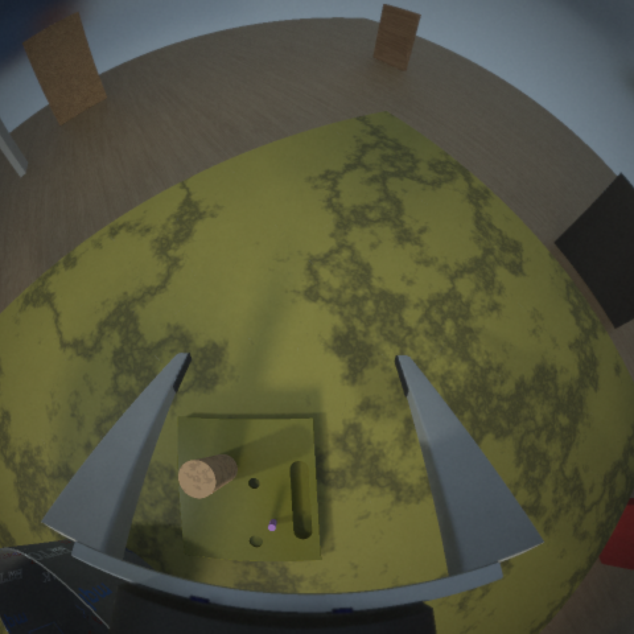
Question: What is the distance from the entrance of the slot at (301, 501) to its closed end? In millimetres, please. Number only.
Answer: 9

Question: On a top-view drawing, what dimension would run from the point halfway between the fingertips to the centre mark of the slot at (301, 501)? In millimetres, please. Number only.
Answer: 88

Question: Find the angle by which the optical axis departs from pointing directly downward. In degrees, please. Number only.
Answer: 23

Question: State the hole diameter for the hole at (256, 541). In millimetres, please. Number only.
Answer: 10

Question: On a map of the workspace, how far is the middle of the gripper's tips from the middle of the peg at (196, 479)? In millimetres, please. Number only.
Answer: 83

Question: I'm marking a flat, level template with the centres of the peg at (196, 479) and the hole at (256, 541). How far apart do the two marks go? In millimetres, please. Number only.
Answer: 62

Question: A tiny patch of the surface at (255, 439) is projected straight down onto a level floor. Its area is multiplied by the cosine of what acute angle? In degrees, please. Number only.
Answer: 0

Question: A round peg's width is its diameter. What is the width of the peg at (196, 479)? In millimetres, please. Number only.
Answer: 22

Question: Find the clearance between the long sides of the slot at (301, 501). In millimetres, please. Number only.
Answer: 14

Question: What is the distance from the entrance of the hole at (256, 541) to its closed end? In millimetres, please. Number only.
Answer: 3

